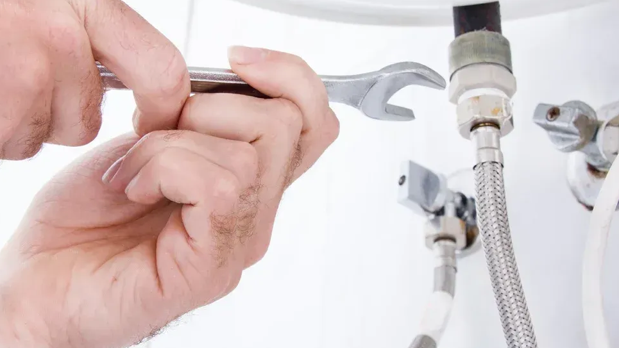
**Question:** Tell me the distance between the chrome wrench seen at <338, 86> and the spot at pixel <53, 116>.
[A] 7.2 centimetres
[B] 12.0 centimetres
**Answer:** [B] 12.0 centimetres

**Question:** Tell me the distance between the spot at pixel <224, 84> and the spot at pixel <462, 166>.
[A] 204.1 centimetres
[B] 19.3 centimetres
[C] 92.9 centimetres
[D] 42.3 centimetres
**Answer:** [B] 19.3 centimetres

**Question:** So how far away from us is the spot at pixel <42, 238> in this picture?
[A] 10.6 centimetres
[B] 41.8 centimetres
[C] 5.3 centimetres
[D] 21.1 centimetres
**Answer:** [B] 41.8 centimetres

